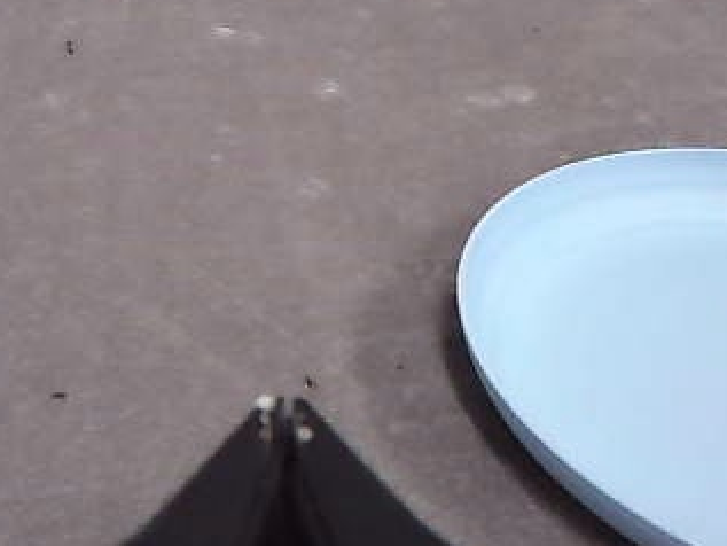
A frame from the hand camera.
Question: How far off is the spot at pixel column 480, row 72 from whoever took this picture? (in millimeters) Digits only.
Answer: 501

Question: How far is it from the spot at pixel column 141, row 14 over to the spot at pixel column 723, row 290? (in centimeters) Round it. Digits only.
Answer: 33

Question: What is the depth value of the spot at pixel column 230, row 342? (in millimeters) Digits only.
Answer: 324

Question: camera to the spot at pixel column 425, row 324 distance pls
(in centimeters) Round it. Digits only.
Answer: 34

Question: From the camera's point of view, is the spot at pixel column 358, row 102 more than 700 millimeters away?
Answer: No

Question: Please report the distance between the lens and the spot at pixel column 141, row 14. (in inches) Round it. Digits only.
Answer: 21

